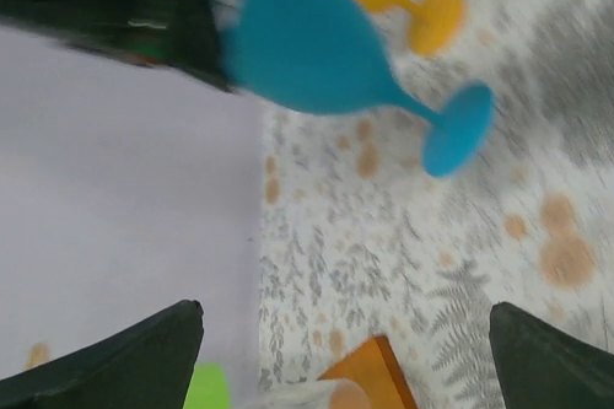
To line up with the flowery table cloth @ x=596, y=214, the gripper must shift right.
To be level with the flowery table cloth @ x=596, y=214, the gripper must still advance 18 cm.
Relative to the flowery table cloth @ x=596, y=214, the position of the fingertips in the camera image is lower.
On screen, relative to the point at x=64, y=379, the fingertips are higher.
